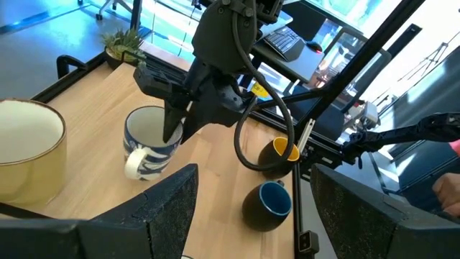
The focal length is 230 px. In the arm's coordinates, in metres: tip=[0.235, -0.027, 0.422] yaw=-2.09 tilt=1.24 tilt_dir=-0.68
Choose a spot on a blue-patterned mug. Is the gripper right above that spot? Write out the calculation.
Blue-patterned mug: at (149, 153)
Going straight down, the gripper lands: below the image
Gap right in the image ≈ -0.051 m
Gap up in the image ≈ 0.156 m
Image right, in the arm's axes = (cos(yaw), sin(yaw)) = (cos(-2.09), sin(-2.09)) = (-0.496, -0.868)
Image up, in the arm's axes = (-sin(yaw), cos(yaw)) = (0.868, -0.496)
Move = gap right × image right + gap up × image up = -0.051 × (-0.496, -0.868) + 0.156 × (0.868, -0.496) = (0.161, -0.033) m
New position = tip + move = (0.235, -0.027) + (0.161, -0.033) = (0.396, -0.060) m
Distance to move = √(0.161² + (-0.033)²) = 0.164 m
Lined up (within 0.02 m)? 0.164 ≥ 0.02, so no
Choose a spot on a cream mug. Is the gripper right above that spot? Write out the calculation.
Cream mug: at (32, 126)
Going straight down, the gripper lands: below the image
Gap right in the image ≈ -0.178 m
Gap up in the image ≈ 0.128 m
Image right, in the arm's axes = (cos(yaw), sin(yaw)) = (cos(-2.09), sin(-2.09)) = (-0.496, -0.868)
Image up, in the arm's axes = (-sin(yaw), cos(yaw)) = (0.868, -0.496)
Move = gap right × image right + gap up × image up = -0.178 × (-0.496, -0.868) + 0.128 × (0.868, -0.496) = (0.199, 0.091) m
New position = tip + move = (0.235, -0.027) + (0.199, 0.091) = (0.434, 0.064) m
Distance to move = √(0.199² + 0.091²) = 0.219 m
Lined up (within 0.02 m)? 0.219 ≥ 0.02, so no
